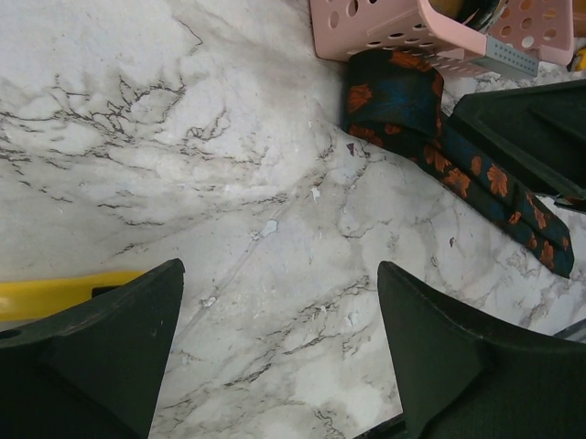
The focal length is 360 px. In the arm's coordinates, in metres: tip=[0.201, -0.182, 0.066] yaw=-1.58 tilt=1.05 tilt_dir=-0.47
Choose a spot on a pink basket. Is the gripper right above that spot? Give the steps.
Pink basket: pixel (536, 27)
Going straight down, the gripper lands at: (220, 261)
Error right in the picture ≈ 0.250 m
Error up in the picture ≈ 0.183 m
Picture right, in the arm's axes = (cos(yaw), sin(yaw)) = (cos(-1.58), sin(-1.58)) = (-0.009, -1.000)
Picture up, in the arm's axes = (-sin(yaw), cos(yaw)) = (1.000, -0.009)
Move = error right · picture right + error up · picture up = 0.250 · (-0.009, -1.000) + 0.183 · (1.000, -0.009) = (0.181, -0.252) m
Target = tip + move = (0.201, -0.182) + (0.181, -0.252) = (0.382, -0.434) m
Length of the move = √(0.181² + (-0.252)²) = 0.310 m
Lined up (within 0.02 m)? 0.310 ≥ 0.02, so no
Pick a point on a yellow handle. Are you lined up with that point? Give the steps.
Yellow handle: pixel (33, 299)
Going straight down, the gripper lands at: (220, 261)
Error right in the picture ≈ -0.082 m
Error up in the picture ≈ -0.010 m
Picture right, in the arm's axes = (cos(yaw), sin(yaw)) = (cos(-1.58), sin(-1.58)) = (-0.009, -1.000)
Picture up, in the arm's axes = (-sin(yaw), cos(yaw)) = (1.000, -0.009)
Move = error right · picture right + error up · picture up = -0.082 · (-0.009, -1.000) + (-0.010) · (1.000, -0.009) = (-0.009, 0.082) m
Target = tip + move = (0.201, -0.182) + (-0.009, 0.082) = (0.192, -0.100) m
Length of the move = √((-0.009)² + 0.082²) = 0.082 m
Lined up (within 0.02 m)? 0.082 ≥ 0.02, so no
